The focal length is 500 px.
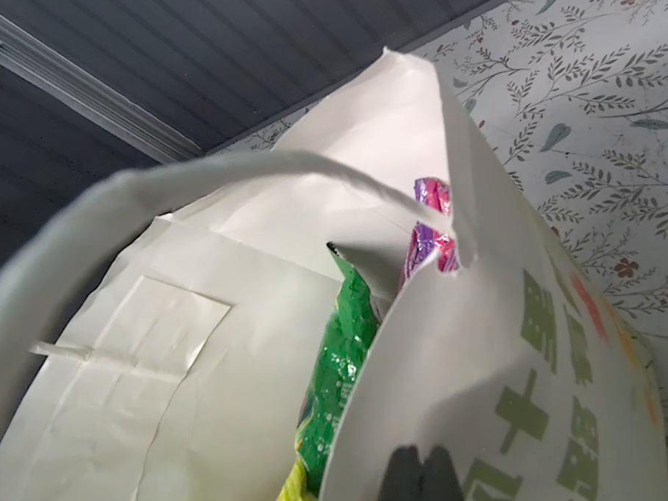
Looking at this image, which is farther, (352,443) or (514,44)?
(514,44)

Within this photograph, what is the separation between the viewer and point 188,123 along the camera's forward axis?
3.138 ft

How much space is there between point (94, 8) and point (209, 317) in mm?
674

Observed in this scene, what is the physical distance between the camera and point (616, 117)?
1.189 feet

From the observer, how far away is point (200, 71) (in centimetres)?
82.1

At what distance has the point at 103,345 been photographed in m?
0.251

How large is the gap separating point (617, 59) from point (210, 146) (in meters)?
0.788

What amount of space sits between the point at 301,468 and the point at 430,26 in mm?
590

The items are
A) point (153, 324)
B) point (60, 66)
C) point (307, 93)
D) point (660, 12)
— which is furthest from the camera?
point (60, 66)

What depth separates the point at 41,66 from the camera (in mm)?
855

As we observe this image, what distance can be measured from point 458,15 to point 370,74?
0.526 m

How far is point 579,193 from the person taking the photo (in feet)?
1.193

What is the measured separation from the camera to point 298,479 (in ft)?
0.573

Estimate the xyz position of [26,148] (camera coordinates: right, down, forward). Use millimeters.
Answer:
(-462, -154, 848)

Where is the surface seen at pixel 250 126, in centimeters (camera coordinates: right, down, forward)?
(-14.5, -21.4, 92.3)

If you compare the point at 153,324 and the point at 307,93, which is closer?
the point at 153,324

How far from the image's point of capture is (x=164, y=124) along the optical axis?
97.3cm

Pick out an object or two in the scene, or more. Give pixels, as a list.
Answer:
- white cord handle (199,165)
